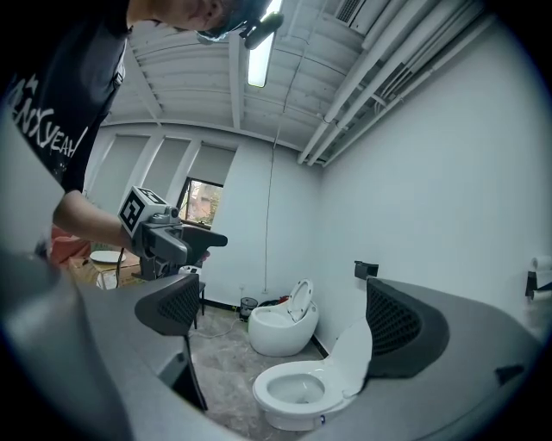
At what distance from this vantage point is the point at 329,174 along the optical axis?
205.0cm

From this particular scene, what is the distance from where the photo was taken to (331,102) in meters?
1.322

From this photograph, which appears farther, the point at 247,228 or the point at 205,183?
the point at 205,183

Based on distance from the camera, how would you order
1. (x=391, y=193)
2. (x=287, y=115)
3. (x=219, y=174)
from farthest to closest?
(x=219, y=174) > (x=287, y=115) > (x=391, y=193)

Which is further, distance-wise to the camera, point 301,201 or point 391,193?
point 301,201

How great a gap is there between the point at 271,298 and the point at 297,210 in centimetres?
138.7

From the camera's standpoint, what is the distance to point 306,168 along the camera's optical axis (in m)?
2.214

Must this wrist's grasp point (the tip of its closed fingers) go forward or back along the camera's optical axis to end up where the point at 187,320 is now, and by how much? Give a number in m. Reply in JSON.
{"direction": "back", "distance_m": 0.049}

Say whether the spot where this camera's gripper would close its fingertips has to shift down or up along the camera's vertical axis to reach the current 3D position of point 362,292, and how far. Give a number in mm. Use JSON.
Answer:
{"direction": "down", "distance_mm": 588}

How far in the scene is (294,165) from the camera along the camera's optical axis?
2.171 m

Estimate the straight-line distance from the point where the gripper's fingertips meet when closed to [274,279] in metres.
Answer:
1.889

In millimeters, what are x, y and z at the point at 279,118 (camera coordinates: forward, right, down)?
(1762, 33, -1520)

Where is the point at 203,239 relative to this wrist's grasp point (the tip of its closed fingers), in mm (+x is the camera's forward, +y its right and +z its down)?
(164, -158, -1)

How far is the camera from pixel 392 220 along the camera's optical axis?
0.821 metres

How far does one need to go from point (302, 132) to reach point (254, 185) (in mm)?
1200

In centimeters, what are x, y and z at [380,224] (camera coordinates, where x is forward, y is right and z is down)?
(92.2, 86.5, 7.2)

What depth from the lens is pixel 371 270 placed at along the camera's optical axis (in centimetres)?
84.7

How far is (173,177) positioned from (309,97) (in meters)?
2.293

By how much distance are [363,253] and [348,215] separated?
495mm

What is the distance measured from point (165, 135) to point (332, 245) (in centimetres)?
347.5

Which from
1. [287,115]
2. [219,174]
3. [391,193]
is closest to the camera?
[391,193]

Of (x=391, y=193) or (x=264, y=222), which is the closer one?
(x=391, y=193)

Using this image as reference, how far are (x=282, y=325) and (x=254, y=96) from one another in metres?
2.756

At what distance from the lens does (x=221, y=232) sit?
1743 millimetres

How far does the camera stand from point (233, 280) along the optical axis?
167.3 cm

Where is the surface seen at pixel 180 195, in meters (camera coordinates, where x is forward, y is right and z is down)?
(1.954, -1.665, -0.359)

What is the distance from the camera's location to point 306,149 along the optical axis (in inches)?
71.48
